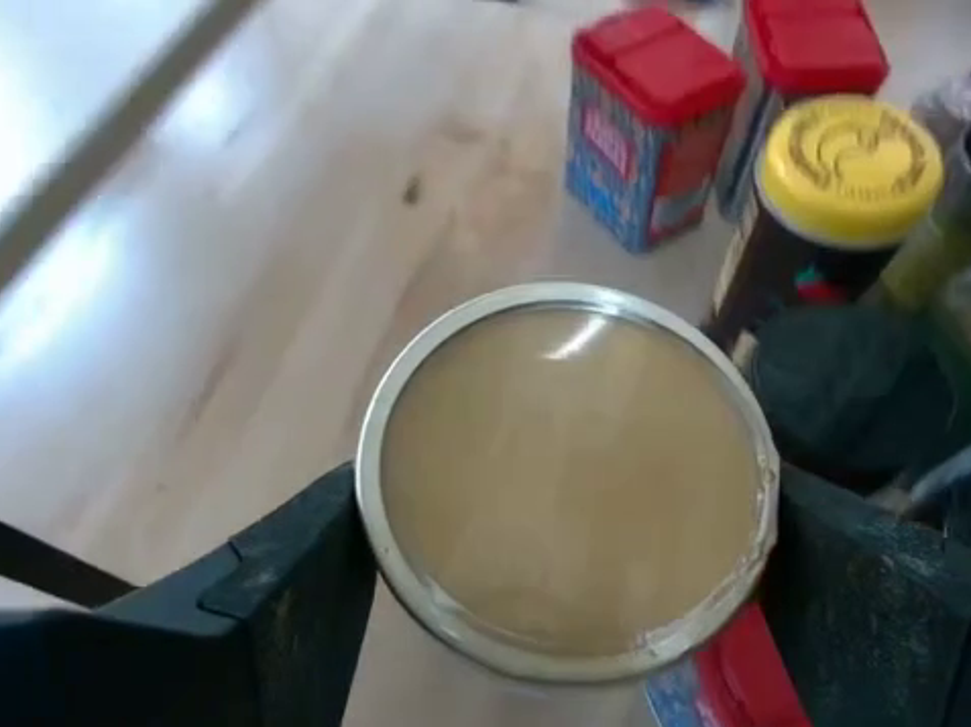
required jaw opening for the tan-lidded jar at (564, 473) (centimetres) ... 6
